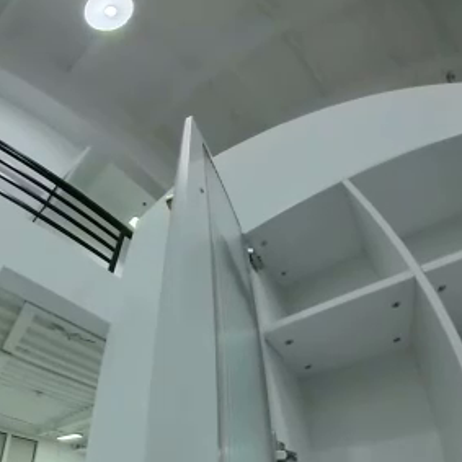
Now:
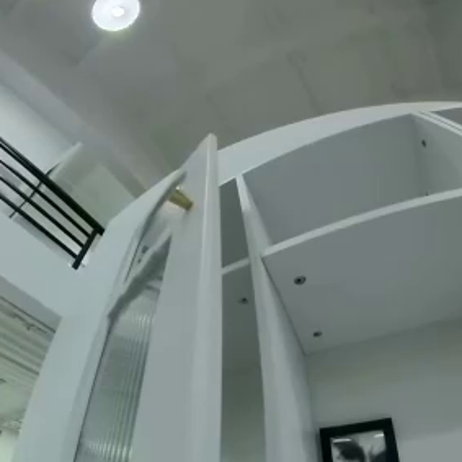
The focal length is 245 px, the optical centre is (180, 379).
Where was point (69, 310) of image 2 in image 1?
[117, 316]
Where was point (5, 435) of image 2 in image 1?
[43, 445]
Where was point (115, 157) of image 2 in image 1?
[126, 157]
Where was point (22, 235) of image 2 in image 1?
[58, 244]
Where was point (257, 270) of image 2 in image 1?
[428, 284]
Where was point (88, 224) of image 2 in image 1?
[115, 227]
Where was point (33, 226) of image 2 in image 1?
[62, 233]
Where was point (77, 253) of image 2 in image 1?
[110, 258]
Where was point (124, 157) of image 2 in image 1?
[135, 156]
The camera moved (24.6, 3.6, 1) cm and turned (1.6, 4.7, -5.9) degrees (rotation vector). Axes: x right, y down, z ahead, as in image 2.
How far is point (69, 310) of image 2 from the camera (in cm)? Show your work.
Same point in image 1: (117, 316)
Lens distortion: too large to triangulate
Depth by eye ≈ 158.0 cm
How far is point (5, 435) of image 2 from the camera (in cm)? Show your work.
Same point in image 1: (43, 445)
Lens distortion: too large to triangulate
Depth by eye ≈ 527.2 cm
